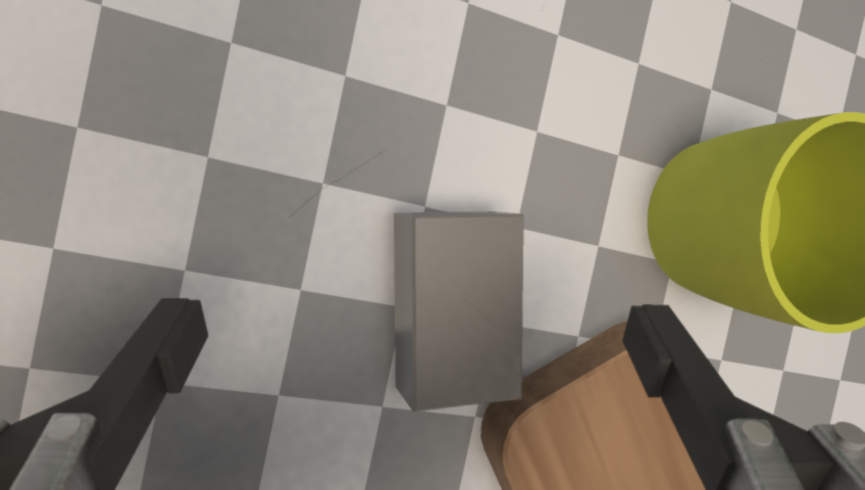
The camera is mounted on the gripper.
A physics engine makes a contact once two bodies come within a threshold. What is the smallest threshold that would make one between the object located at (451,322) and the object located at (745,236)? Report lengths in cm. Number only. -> 6
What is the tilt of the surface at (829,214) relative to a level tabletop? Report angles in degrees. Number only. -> 86
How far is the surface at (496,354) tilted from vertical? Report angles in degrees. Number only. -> 90
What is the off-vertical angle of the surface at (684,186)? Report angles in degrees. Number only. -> 5
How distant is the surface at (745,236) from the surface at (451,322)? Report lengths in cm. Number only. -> 9
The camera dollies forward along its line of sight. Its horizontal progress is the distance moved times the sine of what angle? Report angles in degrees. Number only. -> 18
